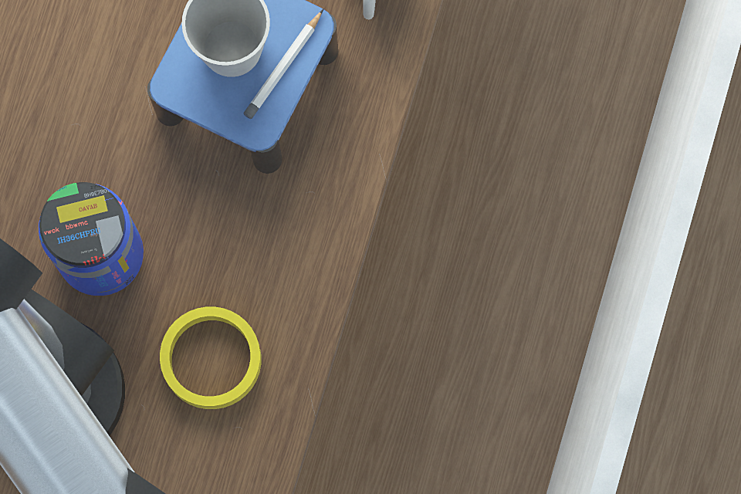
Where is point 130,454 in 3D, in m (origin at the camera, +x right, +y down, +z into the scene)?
(-0.225, 0.194, 2.294)

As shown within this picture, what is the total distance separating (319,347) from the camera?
2.31 metres

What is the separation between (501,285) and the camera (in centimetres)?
299.0

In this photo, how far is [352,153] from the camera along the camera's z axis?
234.8cm

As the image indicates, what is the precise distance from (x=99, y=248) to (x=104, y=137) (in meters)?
0.20

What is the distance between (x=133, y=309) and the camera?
7.613ft

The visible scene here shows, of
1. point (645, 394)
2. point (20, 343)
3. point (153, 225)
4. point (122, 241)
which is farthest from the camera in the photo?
point (645, 394)

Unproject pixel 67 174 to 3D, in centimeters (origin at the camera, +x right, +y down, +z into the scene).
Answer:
(-29.1, -6.9, 234.6)

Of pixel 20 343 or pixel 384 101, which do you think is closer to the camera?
pixel 20 343

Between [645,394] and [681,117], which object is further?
[645,394]

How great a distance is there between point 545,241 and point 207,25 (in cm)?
84.9

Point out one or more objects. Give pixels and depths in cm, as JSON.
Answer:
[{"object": "pencil", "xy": [282, 67], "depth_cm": 226.2}, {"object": "jar", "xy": [91, 238], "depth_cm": 218.4}]

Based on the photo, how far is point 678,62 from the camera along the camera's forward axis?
2.73m

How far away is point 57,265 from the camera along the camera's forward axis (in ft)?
7.25

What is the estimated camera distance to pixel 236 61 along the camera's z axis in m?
2.19

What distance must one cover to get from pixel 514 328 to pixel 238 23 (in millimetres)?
824

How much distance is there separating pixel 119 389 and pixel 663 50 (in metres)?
1.05

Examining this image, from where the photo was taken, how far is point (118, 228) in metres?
2.19
